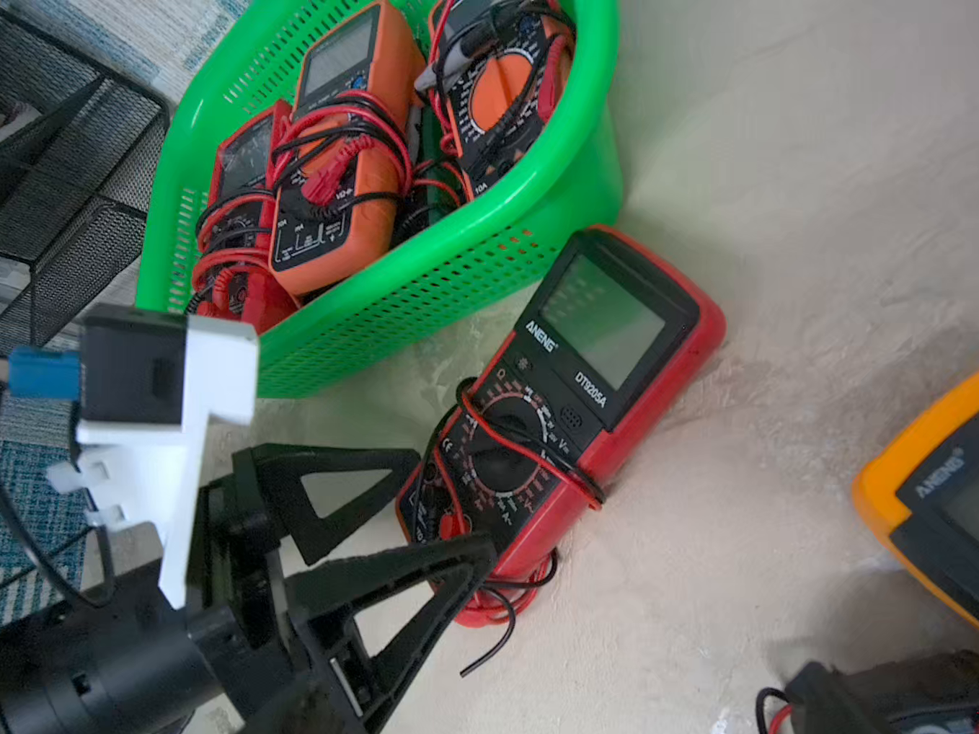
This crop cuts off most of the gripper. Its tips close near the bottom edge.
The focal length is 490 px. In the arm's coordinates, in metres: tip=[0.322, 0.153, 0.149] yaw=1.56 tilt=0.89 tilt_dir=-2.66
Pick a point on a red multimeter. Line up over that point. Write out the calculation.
Red multimeter: at (618, 334)
Spot straight below the gripper: (728, 642)
Error right in the image ≈ -0.025 m
Error up in the image ≈ 0.120 m
Image right, in the arm's axes = (cos(yaw), sin(yaw)) = (cos(1.56), sin(1.56)) = (0.011, 1.000)
Image up, in the arm's axes = (-sin(yaw), cos(yaw)) = (-1.000, 0.011)
Move = error right · image right + error up · image up = -0.025 · (0.011, 1.000) + 0.120 · (-1.000, 0.011) = (-0.120, -0.024) m
Target = tip + move = (0.322, 0.153) + (-0.120, -0.024) = (0.202, 0.129) m
Length of the move = √((-0.120)² + (-0.024)²) = 0.122 m
Lined up before moving (within 0.02 m)? 0.122 ≥ 0.02, so no
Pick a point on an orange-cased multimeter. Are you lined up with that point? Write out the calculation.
Orange-cased multimeter: at (344, 160)
Spot straight below the gripper: (728, 642)
Error right in the image ≈ -0.160 m
Error up in the image ≈ 0.228 m
Image right, in the arm's axes = (cos(yaw), sin(yaw)) = (cos(1.56), sin(1.56)) = (0.011, 1.000)
Image up, in the arm's axes = (-sin(yaw), cos(yaw)) = (-1.000, 0.011)
Move = error right · image right + error up · image up = -0.160 · (0.011, 1.000) + 0.228 · (-1.000, 0.011) = (-0.230, -0.157) m
Target = tip + move = (0.322, 0.153) + (-0.230, -0.157) = (0.092, -0.004) m
Length of the move = √((-0.230)² + (-0.157)²) = 0.278 m
Lined up (within 0.02 m)? 0.278 ≥ 0.02, so no
